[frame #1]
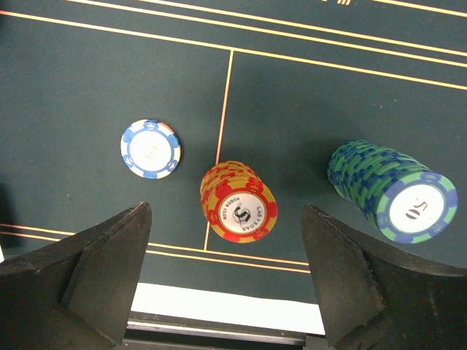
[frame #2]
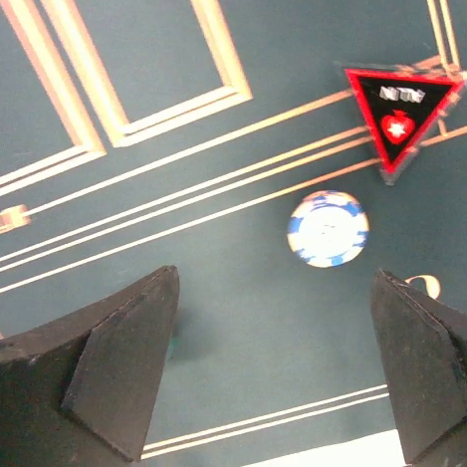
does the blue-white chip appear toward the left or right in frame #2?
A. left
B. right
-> B. right
